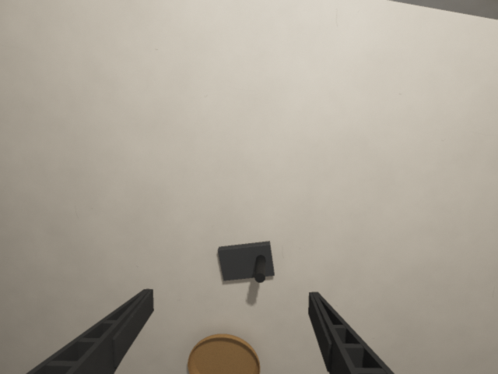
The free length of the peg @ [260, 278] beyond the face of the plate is 45mm.
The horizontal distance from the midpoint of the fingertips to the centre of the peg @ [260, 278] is 108mm.
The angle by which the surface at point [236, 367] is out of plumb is 90 deg.
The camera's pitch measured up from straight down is 14 deg.
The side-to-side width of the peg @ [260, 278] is 13mm.
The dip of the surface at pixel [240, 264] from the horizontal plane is 0 deg.
